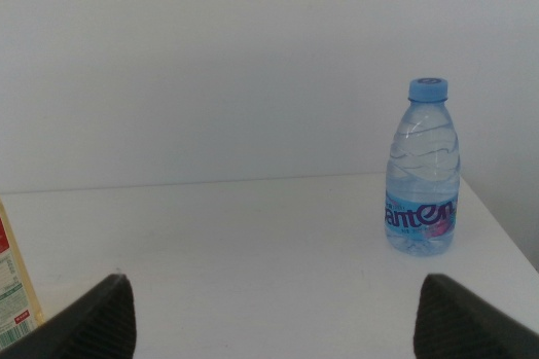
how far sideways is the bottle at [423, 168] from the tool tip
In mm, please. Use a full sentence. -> For the fingers to line up with the bottle at [423, 168], the hand should shift 148 mm right.
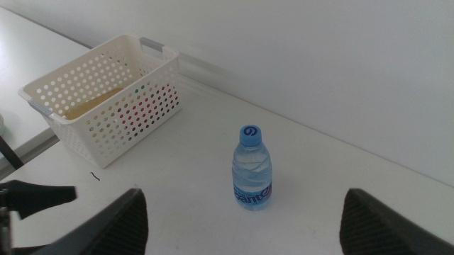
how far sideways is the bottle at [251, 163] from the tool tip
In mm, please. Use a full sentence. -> For the fingers to line up with the bottle at [251, 163], the hand should shift 29 mm right.
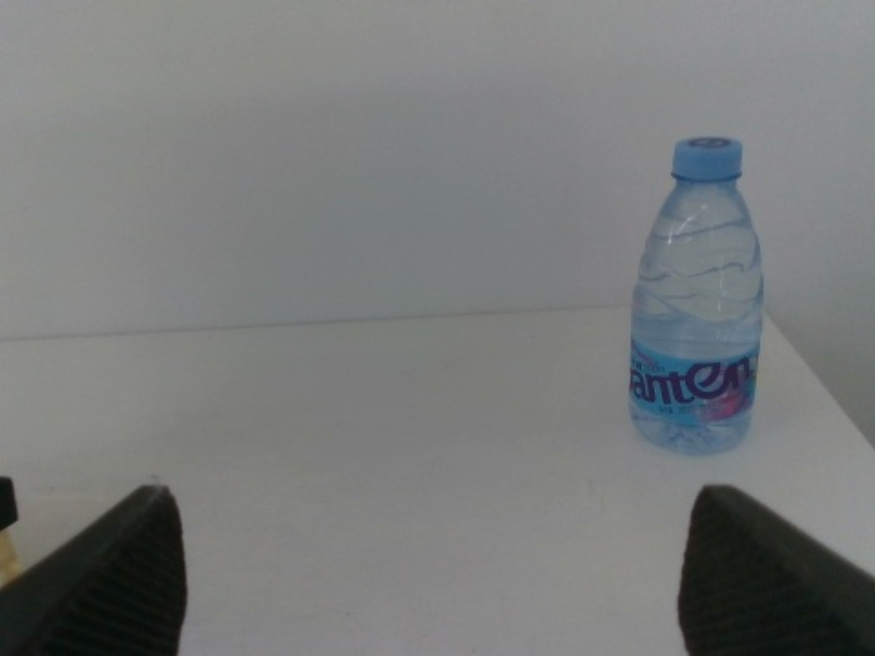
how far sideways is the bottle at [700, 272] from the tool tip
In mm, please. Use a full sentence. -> For the fingers to line up with the bottle at [700, 272], the hand should shift 149 mm right.
